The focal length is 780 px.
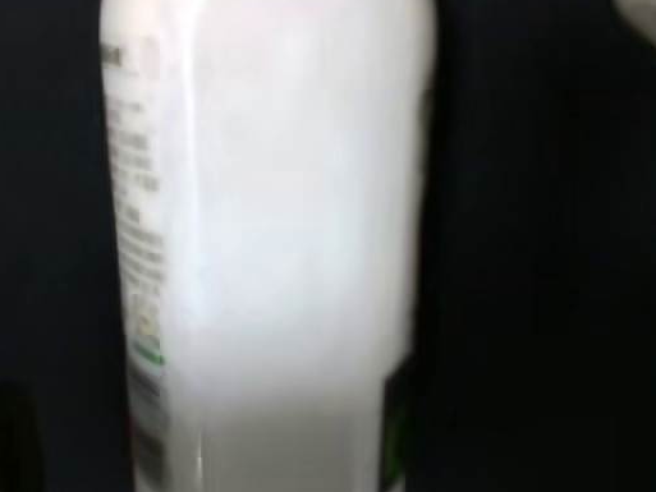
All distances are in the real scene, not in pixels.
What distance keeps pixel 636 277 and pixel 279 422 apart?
0.109m

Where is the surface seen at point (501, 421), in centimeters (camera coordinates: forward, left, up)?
(20.7, -4.6, -4.6)

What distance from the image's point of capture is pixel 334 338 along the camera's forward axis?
5.39 inches

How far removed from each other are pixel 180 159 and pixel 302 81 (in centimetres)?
2.3

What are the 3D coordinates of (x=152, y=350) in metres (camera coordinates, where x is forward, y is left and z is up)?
(0.138, 0.031, -0.019)

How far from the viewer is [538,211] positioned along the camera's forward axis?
0.627ft

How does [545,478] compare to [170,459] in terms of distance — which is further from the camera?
[545,478]

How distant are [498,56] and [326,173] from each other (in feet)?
0.233

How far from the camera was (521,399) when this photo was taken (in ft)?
0.677

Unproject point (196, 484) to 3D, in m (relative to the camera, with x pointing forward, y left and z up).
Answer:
(0.143, 0.024, -0.043)

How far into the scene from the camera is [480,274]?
193 millimetres

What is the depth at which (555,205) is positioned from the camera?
0.628 ft

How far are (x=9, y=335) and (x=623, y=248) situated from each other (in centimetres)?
14.9

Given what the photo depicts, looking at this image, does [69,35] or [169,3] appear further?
[69,35]

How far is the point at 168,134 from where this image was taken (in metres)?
0.123

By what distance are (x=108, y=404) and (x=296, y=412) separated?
67mm

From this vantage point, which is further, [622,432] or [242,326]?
[622,432]

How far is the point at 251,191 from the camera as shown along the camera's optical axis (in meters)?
0.126

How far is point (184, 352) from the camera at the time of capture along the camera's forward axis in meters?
0.135

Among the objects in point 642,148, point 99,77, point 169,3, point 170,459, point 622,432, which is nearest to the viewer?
point 169,3

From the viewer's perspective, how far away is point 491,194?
188 mm

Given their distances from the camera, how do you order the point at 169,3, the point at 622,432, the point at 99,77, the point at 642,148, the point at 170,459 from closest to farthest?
the point at 169,3, the point at 170,459, the point at 99,77, the point at 642,148, the point at 622,432
